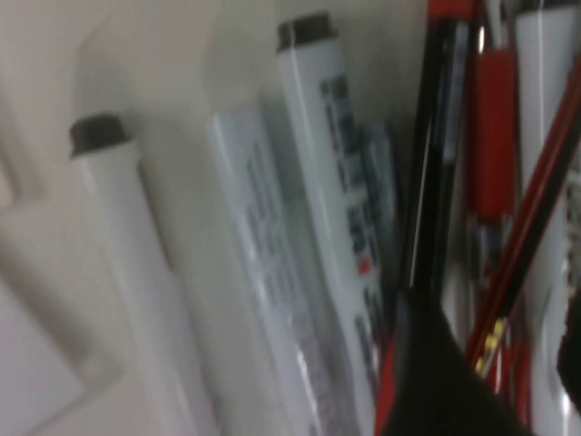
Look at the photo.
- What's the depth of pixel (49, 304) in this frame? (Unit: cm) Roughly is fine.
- Approx. 17 centimetres
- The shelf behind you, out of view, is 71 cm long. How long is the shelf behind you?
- The shelf behind me is 71 cm long.
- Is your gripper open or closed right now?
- I can't tell from this view.
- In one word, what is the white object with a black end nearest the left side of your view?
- Marker
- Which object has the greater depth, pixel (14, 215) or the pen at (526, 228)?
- Pixel (14, 215)
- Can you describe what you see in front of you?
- I see a blurry close-up of several markers and pens lying side by side on a pale surface. Some are white with dark ends, while others on the right are red and black. A dark, out-of-focus shape covers the lower right, and there is a pale object in the lower left corner.
